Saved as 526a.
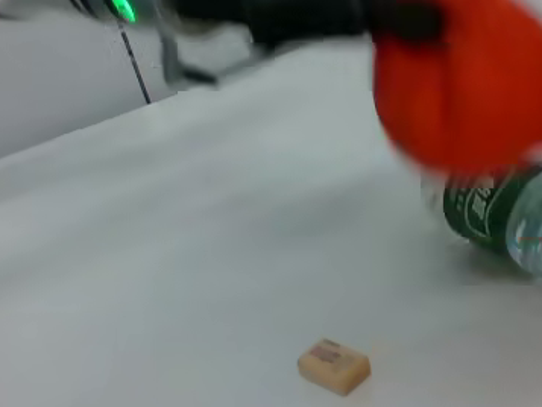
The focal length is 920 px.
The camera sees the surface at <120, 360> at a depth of 21.4 in.
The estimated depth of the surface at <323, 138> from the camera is 29.2 in.
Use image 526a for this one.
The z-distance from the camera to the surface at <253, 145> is 30.2 in.
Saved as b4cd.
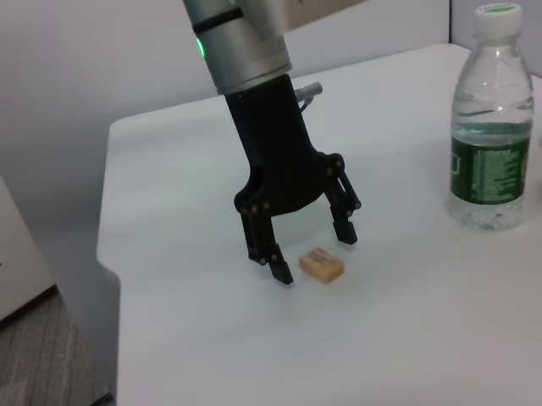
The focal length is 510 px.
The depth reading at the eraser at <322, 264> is 16.6 in.
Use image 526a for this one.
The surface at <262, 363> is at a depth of 19.9 in.
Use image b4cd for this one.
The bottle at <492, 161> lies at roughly 16.3 in from the camera.
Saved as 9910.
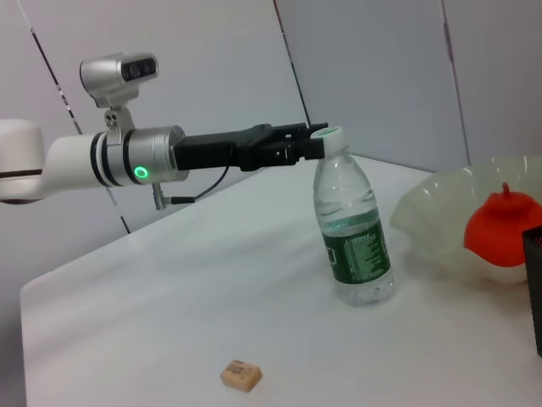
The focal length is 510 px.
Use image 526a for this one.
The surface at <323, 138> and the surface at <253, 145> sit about 2.5 in from each other.
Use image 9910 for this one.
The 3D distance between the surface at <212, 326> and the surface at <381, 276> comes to 7.8 in.
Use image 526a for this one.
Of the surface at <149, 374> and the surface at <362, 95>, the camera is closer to the surface at <149, 374>.
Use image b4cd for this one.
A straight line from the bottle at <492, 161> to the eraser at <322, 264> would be 6.3 in long.
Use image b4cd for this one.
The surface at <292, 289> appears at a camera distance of 16.5 in.
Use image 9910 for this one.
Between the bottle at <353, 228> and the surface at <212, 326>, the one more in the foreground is the bottle at <353, 228>.
